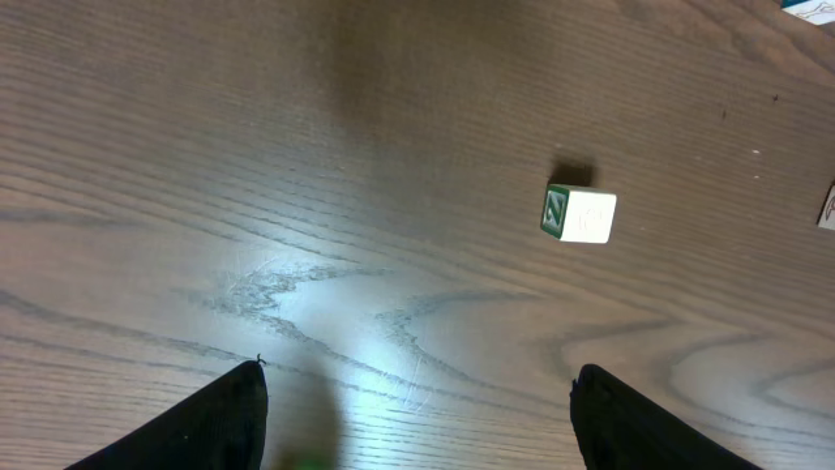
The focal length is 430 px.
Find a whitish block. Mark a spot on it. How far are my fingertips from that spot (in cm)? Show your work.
Where the fingertips would meet: at (416, 386), depth ~ 9.5 cm
Whitish block: at (578, 210), depth ~ 24.0 cm
Ahead = object depth - fingertip depth = 24.0 - 9.5 = 14.5 cm
Right of the fingertips ~ 9.0 cm
Down from the fingertips ~ -4.8 cm
Total distance = sqrt(ahead**2 + right**2 + down**2) = sqrt(14.5**2 + 9.0**2 + (-4.8)**2) = 17.7 cm
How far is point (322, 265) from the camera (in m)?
0.257
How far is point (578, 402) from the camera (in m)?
0.095
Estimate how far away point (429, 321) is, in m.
0.277
